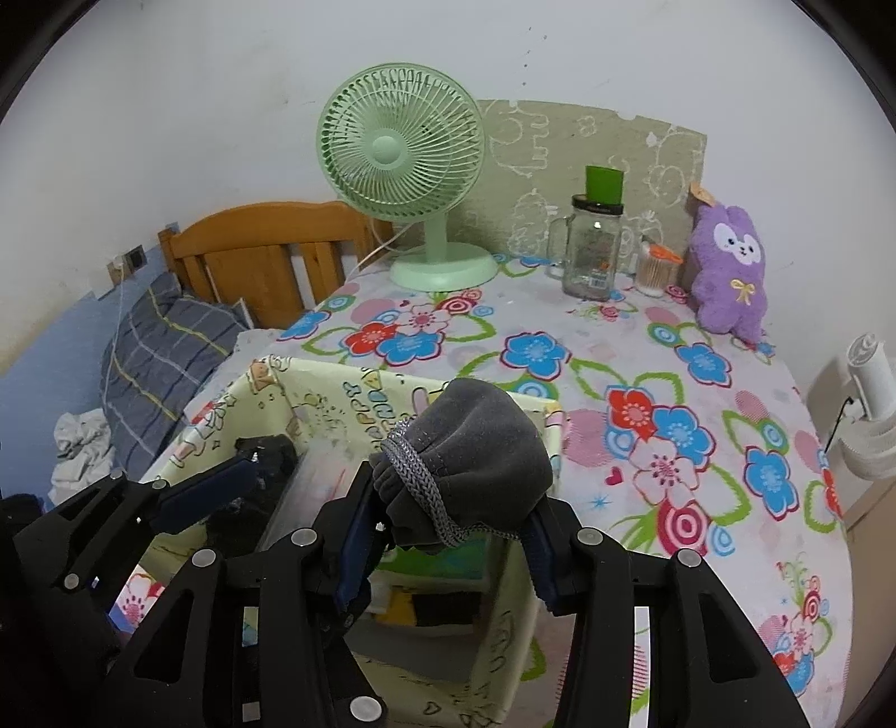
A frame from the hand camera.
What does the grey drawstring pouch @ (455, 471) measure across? about 5.3 cm
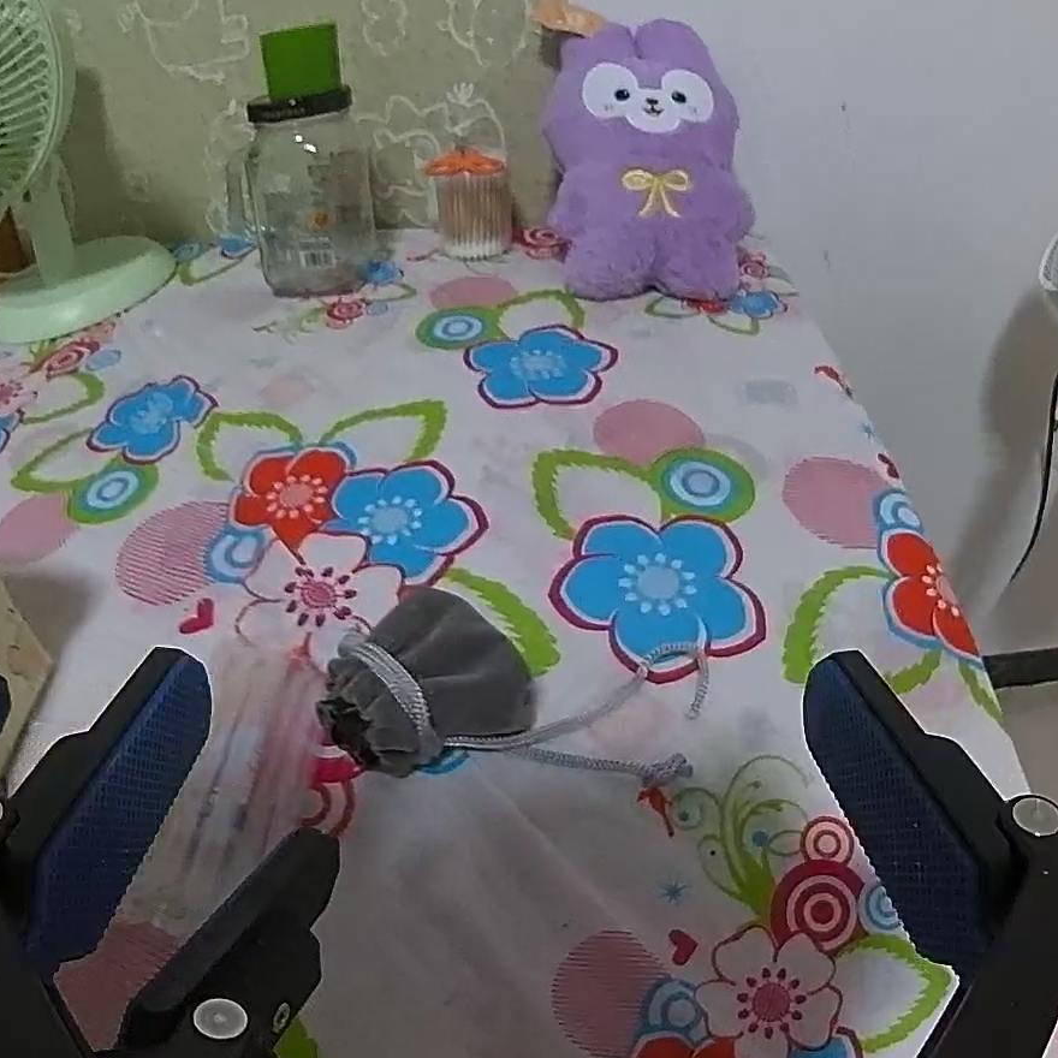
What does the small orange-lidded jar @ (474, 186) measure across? about 5.5 cm
